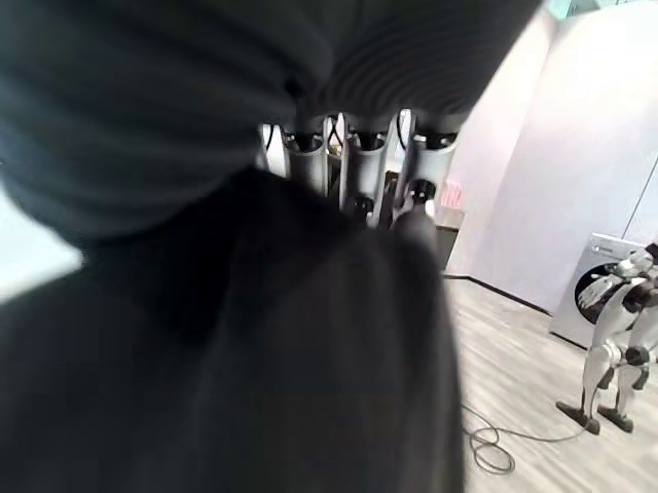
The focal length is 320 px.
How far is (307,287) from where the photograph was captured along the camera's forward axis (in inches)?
2.84

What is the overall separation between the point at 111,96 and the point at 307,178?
65 millimetres

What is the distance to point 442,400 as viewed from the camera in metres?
0.067

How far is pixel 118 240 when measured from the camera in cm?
6.8

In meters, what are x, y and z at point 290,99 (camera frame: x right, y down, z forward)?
(-0.005, -0.034, 0.066)

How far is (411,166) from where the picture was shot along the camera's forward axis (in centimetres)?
10.8

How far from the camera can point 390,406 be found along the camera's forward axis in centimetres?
6.7

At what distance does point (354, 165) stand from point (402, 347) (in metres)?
0.071

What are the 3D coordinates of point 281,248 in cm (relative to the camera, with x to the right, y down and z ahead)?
(-0.7, -0.3, 7.2)

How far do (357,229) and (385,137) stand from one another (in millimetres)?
43

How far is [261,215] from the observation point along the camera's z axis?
7.6cm

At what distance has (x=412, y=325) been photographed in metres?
0.069

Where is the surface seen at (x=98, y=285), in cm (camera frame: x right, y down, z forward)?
(-4.2, 0.4, 6.4)

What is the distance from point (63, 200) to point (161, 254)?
0.067 ft

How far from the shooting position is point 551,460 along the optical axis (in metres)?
0.996

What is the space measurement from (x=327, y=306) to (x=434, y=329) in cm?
2.4

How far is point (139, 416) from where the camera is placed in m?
0.062

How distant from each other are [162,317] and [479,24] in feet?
0.278
